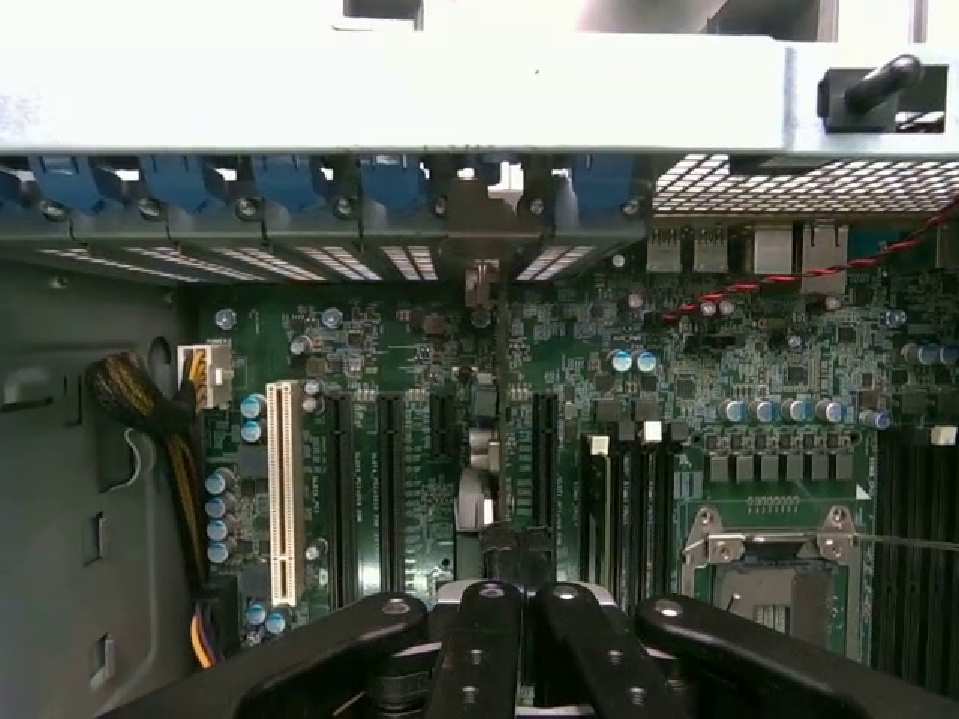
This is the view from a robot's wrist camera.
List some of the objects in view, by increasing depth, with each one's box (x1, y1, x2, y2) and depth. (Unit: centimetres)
blue plastic clip: [28, 157, 123, 214], 11.1 cm
blue plastic clip: [141, 156, 228, 214], 11.2 cm
blue plastic clip: [252, 154, 328, 213], 11.3 cm
blue plastic clip: [360, 156, 427, 216], 11.4 cm
blue plastic clip: [571, 154, 634, 220], 11.5 cm
black yellow cable bundle: [85, 352, 216, 668], 16.4 cm
white expansion slot: [267, 380, 306, 607], 22.1 cm
blue silver capacitor: [240, 394, 267, 419], 22.6 cm
blue silver capacitor: [240, 419, 264, 443], 22.7 cm
blue silver capacitor: [204, 467, 237, 496], 22.8 cm
blue silver capacitor: [244, 602, 267, 626], 23.0 cm
blue silver capacitor: [608, 349, 634, 373], 23.1 cm
black memory slot: [532, 394, 559, 527], 23.1 cm
blue silver capacitor: [635, 351, 658, 373], 23.2 cm
black memory slot: [376, 394, 406, 592], 23.2 cm
black memory slot: [328, 394, 360, 608], 23.4 cm
blue silver capacitor: [859, 410, 893, 431], 23.7 cm
black memory slot: [649, 443, 676, 596], 23.9 cm
green motherboard: [195, 250, 956, 659], 24.0 cm

